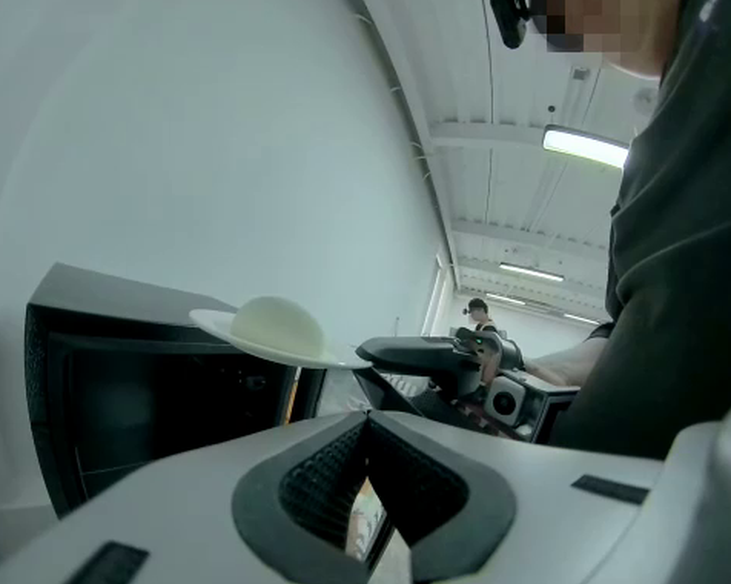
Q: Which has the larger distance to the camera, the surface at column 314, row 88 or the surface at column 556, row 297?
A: The surface at column 556, row 297 sits farther back.
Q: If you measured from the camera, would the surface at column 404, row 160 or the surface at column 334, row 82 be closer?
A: The surface at column 334, row 82 is nearer the lens.
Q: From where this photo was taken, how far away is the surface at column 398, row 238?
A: The surface at column 398, row 238 sits about 2.20 m away.
